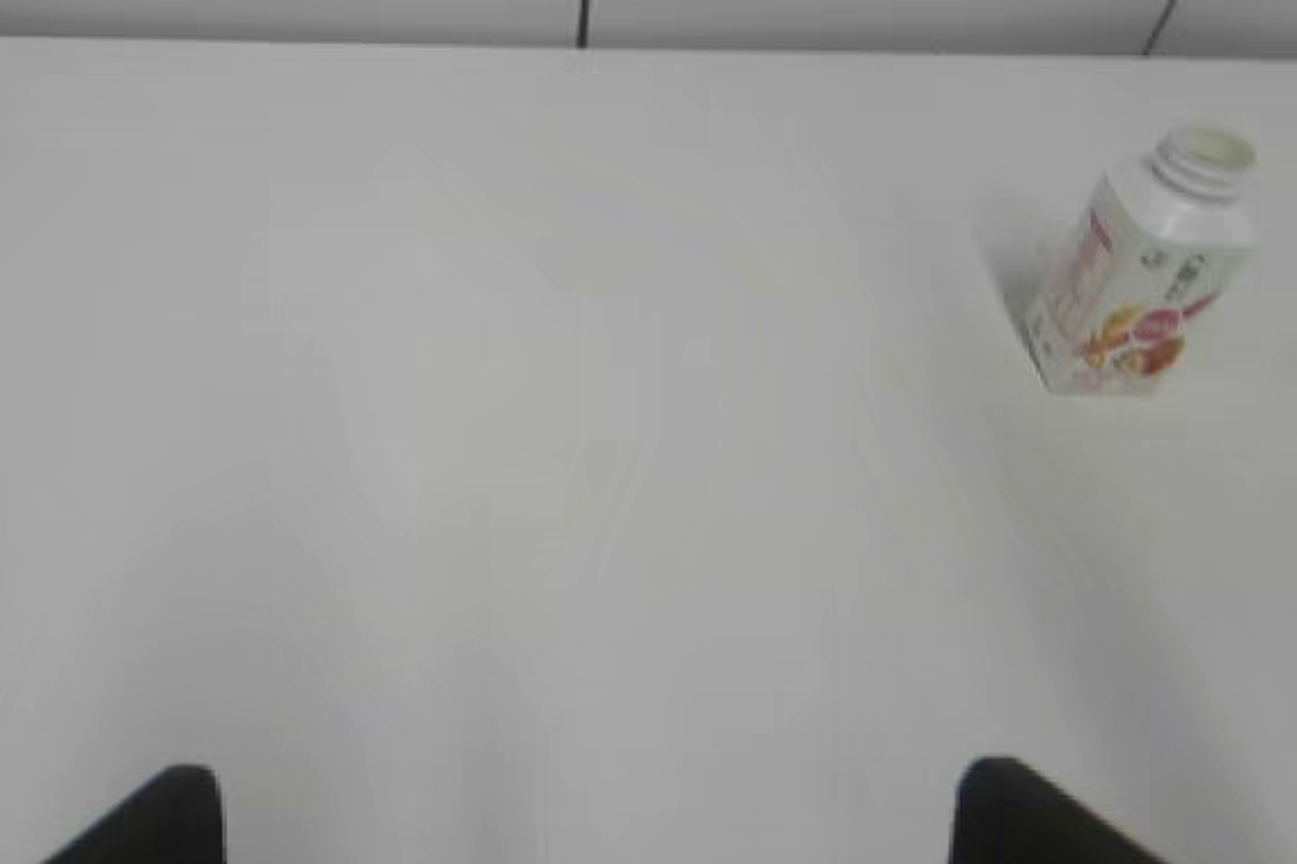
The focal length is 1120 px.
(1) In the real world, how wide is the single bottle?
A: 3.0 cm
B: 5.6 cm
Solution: B: 5.6 cm
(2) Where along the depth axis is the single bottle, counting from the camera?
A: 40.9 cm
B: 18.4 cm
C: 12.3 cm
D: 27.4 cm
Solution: A: 40.9 cm
